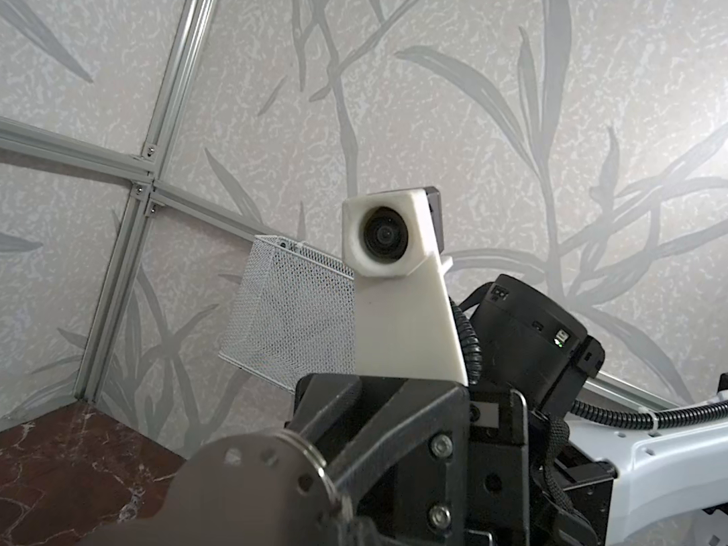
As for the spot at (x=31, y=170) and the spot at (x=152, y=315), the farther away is the spot at (x=152, y=315).
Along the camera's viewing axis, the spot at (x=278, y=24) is 73.2 cm out.
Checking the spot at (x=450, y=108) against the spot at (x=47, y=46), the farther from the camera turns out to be the spot at (x=450, y=108).
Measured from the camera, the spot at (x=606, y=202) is 66.1 cm away.
